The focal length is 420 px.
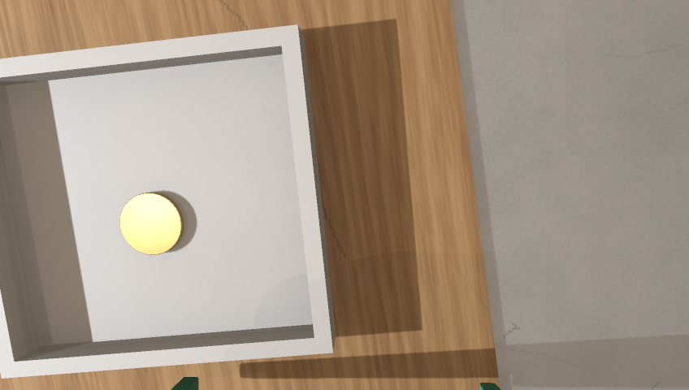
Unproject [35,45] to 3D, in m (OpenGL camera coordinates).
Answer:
(-0.090, 0.044, -0.124)

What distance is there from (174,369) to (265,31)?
0.105 meters

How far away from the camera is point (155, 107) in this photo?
0.122 metres

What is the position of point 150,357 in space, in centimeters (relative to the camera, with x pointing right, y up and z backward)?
(-5.5, -4.6, -12.0)

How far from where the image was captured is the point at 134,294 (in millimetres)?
128

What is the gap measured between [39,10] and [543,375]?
7.31 inches

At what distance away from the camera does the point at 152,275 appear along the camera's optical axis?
0.418 ft

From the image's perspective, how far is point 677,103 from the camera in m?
0.121

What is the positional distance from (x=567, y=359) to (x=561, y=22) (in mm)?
100

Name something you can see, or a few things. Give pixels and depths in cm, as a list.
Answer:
- coin (152, 223): 12.3 cm
- tray (183, 150): 12.3 cm

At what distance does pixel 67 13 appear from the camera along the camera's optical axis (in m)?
0.123

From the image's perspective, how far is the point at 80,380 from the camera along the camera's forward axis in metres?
0.135

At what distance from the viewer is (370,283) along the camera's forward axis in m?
0.128

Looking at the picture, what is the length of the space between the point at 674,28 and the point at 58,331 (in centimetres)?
20.1

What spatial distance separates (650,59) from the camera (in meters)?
0.120
